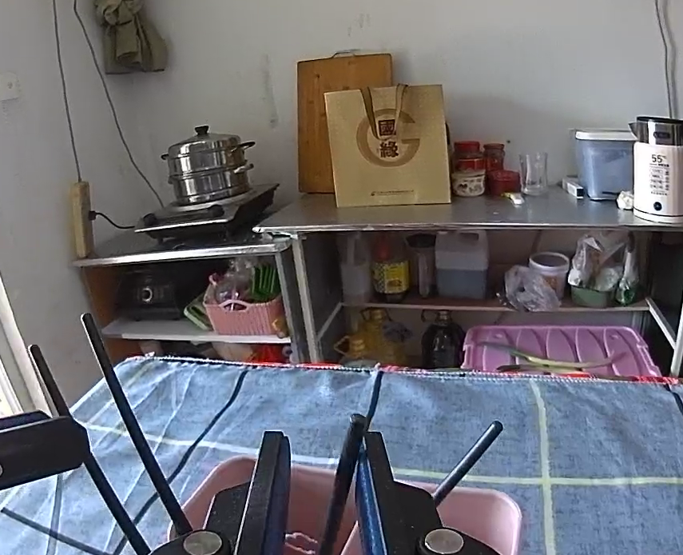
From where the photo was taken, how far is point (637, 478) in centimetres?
33.5

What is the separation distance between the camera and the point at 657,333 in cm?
121.4

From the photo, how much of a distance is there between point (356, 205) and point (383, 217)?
13.8cm

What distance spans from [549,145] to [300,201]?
782 millimetres

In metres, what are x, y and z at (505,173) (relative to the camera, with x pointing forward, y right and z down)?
(1.367, 0.479, -0.308)

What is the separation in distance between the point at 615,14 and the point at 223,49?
1286 mm

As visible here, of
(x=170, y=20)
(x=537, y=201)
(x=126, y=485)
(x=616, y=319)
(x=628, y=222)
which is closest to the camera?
(x=126, y=485)

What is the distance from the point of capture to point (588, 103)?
1302mm

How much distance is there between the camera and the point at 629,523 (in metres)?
0.294

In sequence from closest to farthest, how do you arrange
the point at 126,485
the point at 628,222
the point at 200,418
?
the point at 126,485
the point at 200,418
the point at 628,222

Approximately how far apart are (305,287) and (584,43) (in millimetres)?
1121

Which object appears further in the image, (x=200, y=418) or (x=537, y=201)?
(x=537, y=201)

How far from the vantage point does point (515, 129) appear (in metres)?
1.394

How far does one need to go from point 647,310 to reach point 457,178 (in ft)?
2.298

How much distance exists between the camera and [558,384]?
0.474 m

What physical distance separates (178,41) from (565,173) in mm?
1374

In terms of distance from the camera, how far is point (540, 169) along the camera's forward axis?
4.370 ft

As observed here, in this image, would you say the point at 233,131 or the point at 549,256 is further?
the point at 233,131

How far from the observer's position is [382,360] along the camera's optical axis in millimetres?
1550

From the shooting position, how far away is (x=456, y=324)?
1561 mm

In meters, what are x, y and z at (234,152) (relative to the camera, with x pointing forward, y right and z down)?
(1.389, -0.309, -0.370)

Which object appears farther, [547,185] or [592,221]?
[547,185]

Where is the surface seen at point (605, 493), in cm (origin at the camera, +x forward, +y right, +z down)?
(33.0, 21.8, 16.8)
